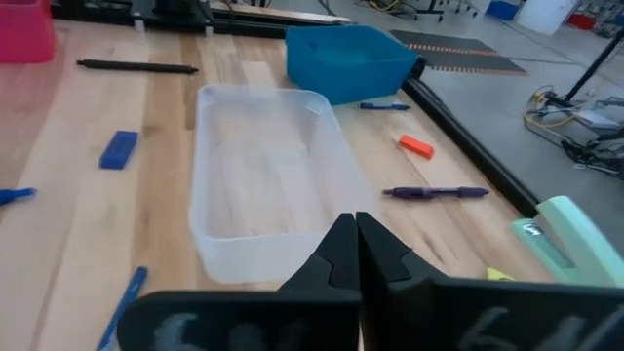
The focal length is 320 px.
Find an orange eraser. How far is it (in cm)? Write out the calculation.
Pixel: (423, 149)
Edges: (401, 138), (432, 154)
Apparent span = sqrt((432 - 401)**2 + (154 - 138)**2) = 35 px
Actual span ~ 4.5 cm
Depth = focal length * actual span / apparent span = 320 * 4.5 / 35 = 41.1 cm
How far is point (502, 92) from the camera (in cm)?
301.6
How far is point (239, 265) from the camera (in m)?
0.211
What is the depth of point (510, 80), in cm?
330.4
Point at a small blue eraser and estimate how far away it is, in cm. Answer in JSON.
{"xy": [113, 159], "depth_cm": 28.8}
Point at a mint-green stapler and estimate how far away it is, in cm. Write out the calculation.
Pixel: (564, 239)
Edges: (550, 270), (597, 228)
Apparent span = sqrt((597 - 550)**2 + (270 - 228)**2) = 63 px
Actual span ~ 5.6 cm
Depth = focal length * actual span / apparent span = 320 * 5.6 / 63 = 28.4 cm
